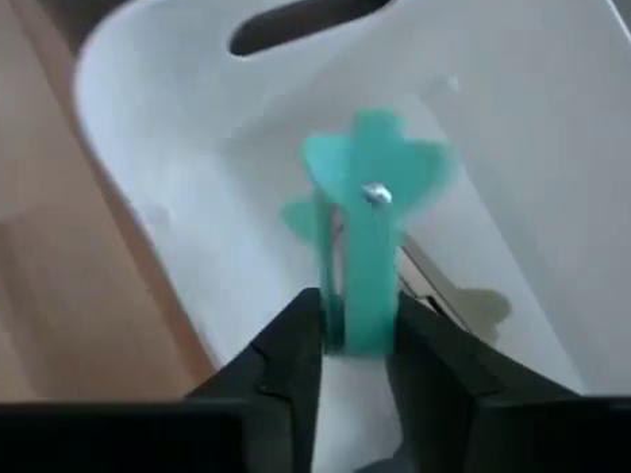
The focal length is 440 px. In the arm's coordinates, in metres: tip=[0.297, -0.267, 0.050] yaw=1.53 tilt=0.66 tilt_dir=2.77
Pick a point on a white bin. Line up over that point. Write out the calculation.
White bin: pixel (577, 189)
Where the gripper would land: (359, 304)
Gap right in the image ≈ 0.081 m
Gap up in the image ≈ 0.040 m
Image right, in the arm's axes = (cos(yaw), sin(yaw)) = (cos(1.53), sin(1.53)) = (0.041, 0.999)
Image up, in the arm's axes = (-sin(yaw), cos(yaw)) = (-0.999, 0.041)
Move = gap right * image right + gap up * image up = 0.081 * (0.041, 0.999) + 0.040 * (-0.999, 0.041) = (-0.037, 0.083) m
Goal = tip + move = (0.297, -0.267) + (-0.037, 0.083) = (0.260, -0.184) m
Length of the move = sqrt((-0.037)^2 + 0.083^2) = 0.091 m
Lined up already (within 0.02 m)? 0.091 >= 0.02, so no
